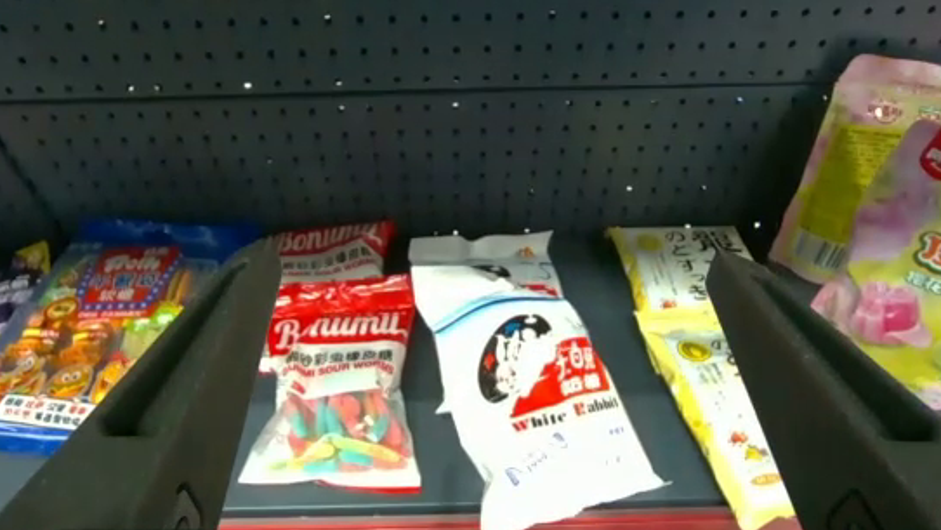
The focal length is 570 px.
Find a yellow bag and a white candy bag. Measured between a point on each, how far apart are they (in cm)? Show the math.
Yellow bag: at (686, 343), depth ≈ 47.8 cm
White candy bag: at (551, 445), depth ≈ 39.2 cm
Offset in the image plane ≈ 14.4 cm
Depth offset = 47.8 - 39.2 = 8.6 cm
Distance = sqrt(offset in the image plane^2 + depth offset^2) = sqrt(14.4^2 + 8.6^2) = 16.8 cm
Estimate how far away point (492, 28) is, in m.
0.446
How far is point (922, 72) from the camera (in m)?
0.452
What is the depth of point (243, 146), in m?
0.514
